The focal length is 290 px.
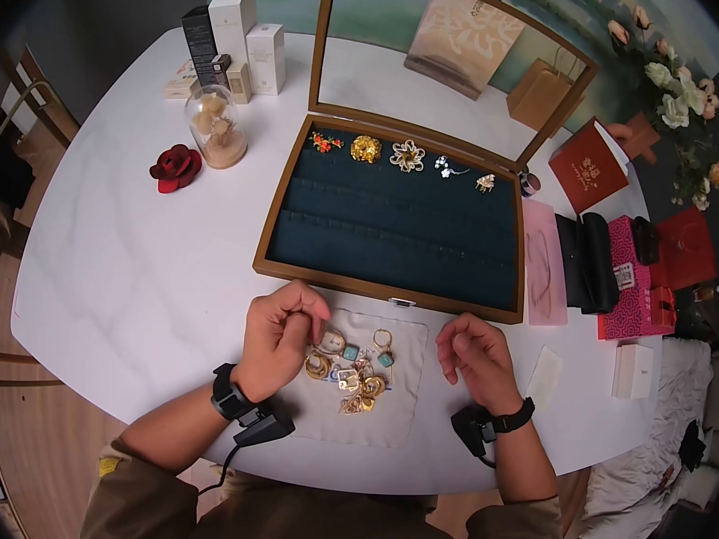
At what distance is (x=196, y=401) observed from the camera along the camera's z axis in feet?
0.799

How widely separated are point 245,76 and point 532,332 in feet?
2.001

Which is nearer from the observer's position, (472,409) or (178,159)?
(472,409)

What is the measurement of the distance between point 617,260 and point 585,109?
40.3cm

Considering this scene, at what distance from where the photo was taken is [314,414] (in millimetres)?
300

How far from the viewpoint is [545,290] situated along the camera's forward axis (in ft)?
1.204

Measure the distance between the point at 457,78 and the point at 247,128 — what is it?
16.54 inches

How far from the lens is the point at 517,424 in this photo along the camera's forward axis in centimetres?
27.0

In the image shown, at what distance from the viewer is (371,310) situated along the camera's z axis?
0.345 meters

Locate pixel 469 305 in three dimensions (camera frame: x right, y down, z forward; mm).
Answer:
(138, 45, 337)

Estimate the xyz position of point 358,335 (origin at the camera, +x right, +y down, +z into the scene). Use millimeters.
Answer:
(-1, 78, 332)

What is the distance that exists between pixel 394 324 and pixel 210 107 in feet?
1.171

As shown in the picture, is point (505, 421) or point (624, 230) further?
point (624, 230)

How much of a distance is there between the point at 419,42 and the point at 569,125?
0.453 meters

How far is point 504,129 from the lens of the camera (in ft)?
1.577

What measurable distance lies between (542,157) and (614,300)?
33.3cm

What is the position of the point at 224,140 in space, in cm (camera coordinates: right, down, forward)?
(-18.8, -18.2, 33.8)

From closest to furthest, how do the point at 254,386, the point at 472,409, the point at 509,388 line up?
1. the point at 254,386
2. the point at 509,388
3. the point at 472,409

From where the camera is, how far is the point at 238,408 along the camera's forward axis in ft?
0.774

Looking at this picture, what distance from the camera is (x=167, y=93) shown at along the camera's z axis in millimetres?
373

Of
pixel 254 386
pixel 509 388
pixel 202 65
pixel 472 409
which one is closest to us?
pixel 254 386

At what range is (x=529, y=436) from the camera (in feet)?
0.860
